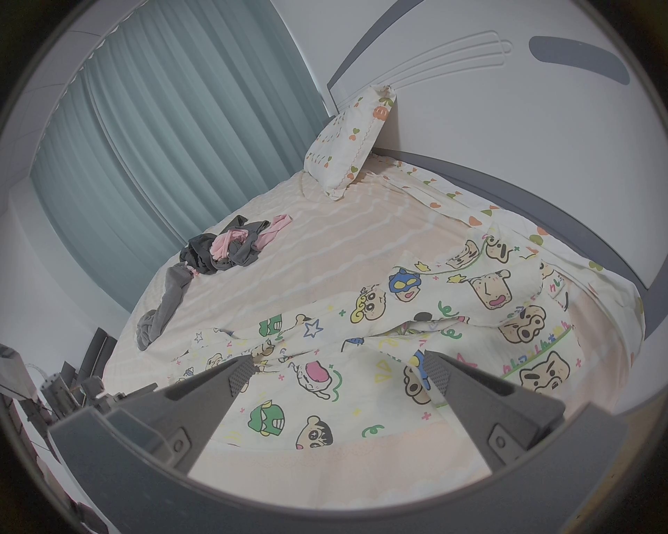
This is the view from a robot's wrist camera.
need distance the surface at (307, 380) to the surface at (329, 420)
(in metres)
0.047 metres.

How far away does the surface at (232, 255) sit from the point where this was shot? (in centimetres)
48.3 centimetres.

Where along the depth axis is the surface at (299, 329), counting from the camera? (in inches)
8.9 inches.

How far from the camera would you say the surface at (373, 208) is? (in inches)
16.2 inches.

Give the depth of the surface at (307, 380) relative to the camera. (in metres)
0.171 metres.

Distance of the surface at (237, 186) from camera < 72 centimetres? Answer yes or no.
No.

